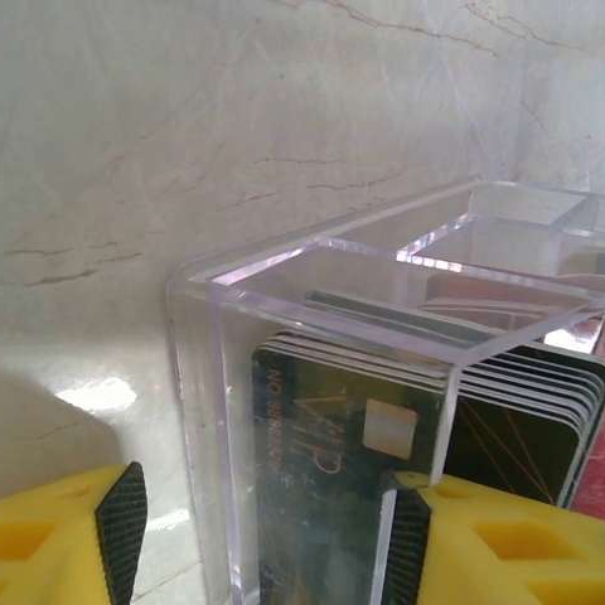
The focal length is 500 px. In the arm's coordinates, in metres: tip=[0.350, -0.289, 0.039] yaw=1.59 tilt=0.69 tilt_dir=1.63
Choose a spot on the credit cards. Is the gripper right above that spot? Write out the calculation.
Credit cards: at (329, 468)
Where the gripper would land: (204, 439)
Error right in the picture ≈ 0.010 m
Error up in the picture ≈ 0.006 m, ignoring height (the point only appears below the landing spot because of the viewpoint)
Picture right, in the arm's axes = (cos(yaw), sin(yaw)) = (cos(1.59), sin(1.59)) = (-0.019, 1.000)
Picture up, in the arm's axes = (-sin(yaw), cos(yaw)) = (-1.000, -0.019)
Move = error right × picture right + error up × picture up = 0.010 × (-0.019, 1.000) + 0.006 × (-1.000, -0.019) = (-0.006, 0.010) m
New position = tip + move = (0.350, -0.289) + (-0.006, 0.010) = (0.344, -0.279) m
Distance to move = √((-0.006)² + 0.010²) = 0.012 m
Lined up (within 0.02 m)? 0.012 < 0.02, so yes
